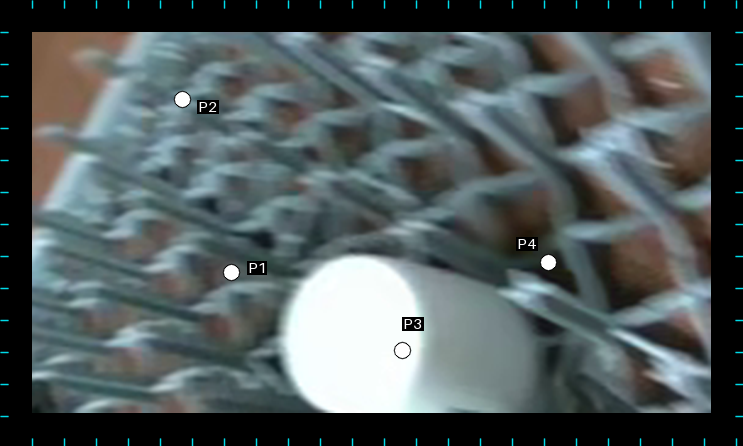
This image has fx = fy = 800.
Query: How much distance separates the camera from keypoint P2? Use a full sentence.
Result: Seen from the camera, keypoint P2 lies at a depth of 52.0 centimetres.
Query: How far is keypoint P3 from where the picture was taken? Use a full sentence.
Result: Relative to the camera, keypoint P3 sits at a depth of 27.9 centimetres.
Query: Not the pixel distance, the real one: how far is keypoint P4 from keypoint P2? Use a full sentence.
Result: Keypoint P4 and keypoint P2 are 27.6 centimetres apart.
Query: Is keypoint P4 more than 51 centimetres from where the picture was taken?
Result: no
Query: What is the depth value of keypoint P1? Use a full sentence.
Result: From the lens, keypoint P1 is about 46.4 centimetres away.
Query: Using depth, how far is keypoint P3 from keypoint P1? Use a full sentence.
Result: A straight line from keypoint P3 to keypoint P1 would be 20.8 centimetres long.
